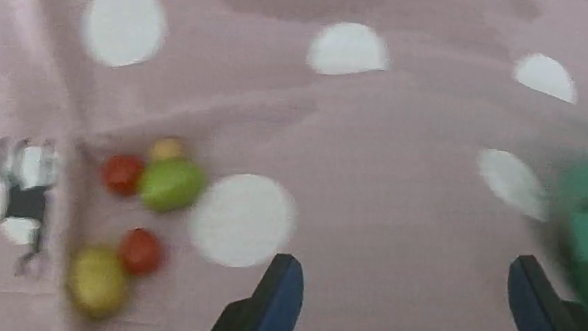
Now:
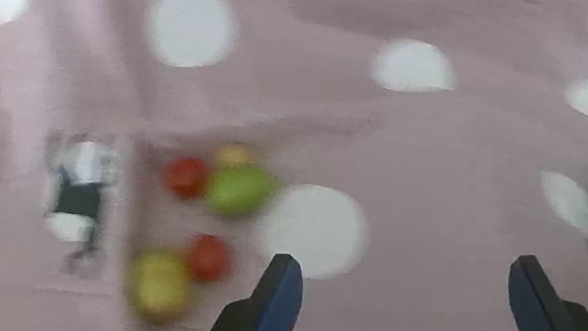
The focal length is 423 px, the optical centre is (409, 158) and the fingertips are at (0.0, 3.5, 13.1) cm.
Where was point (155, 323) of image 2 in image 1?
[94, 319]
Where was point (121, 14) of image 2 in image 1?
[58, 19]
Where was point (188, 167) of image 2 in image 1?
[123, 164]
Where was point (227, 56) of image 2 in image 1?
[158, 52]
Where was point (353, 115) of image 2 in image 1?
[284, 101]
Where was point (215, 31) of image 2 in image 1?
[147, 28]
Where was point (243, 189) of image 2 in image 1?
[174, 182]
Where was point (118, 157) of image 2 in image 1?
[58, 159]
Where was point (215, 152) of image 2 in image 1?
[149, 148]
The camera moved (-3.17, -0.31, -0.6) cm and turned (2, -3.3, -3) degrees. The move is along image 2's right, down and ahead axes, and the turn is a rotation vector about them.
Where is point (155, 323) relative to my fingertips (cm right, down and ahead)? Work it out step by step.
Match in image 1: (94, 319)
Lens distortion: too large to triangulate
Depth by eye ≈ 19.1 cm
Right of the camera ≈ -14.1 cm
Down from the camera ≈ 9.2 cm
From the fingertips = (right, down, depth) - fingertips = (-14.1, 9.2, 19.1) - (0.0, 3.5, 13.1) = (-14.1, 5.7, 6.0) cm
Between the fingers? no
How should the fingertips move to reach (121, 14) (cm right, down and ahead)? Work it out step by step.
Match in image 1: (58, 19)
Lens distortion: too large to triangulate
Depth by eye ≈ 23.6 cm
Right of the camera ≈ -20.5 cm
Down from the camera ≈ -10.2 cm
From the fingertips = (right, down, depth) - fingertips = (-20.5, -10.2, 23.6) - (0.0, 3.5, 13.1) = (-20.5, -13.7, 10.5) cm
Between the fingers? no
